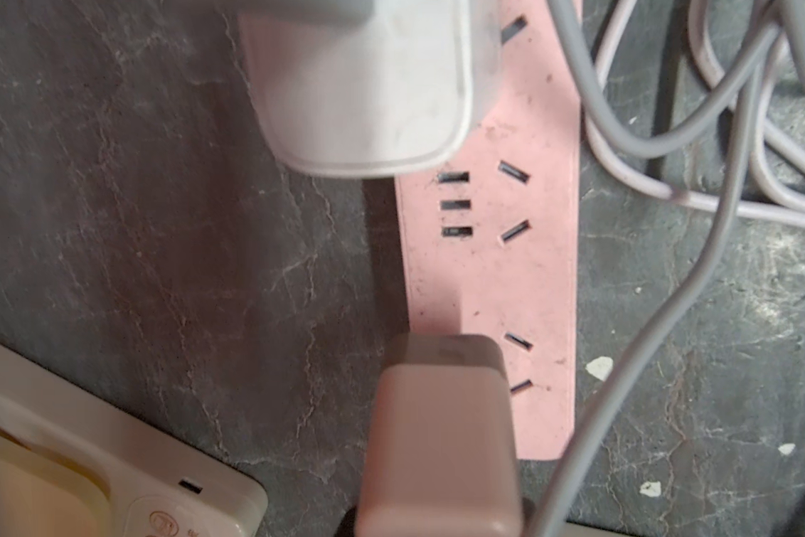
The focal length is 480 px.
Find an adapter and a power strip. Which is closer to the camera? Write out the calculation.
Adapter: at (438, 445), depth ≈ 7.9 cm
Power strip: at (541, 274), depth ≈ 11.9 cm
Comparison: 7.9 < 11.9
Closer: adapter
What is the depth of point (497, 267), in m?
0.121
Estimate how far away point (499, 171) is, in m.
0.113
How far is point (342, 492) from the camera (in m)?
0.193
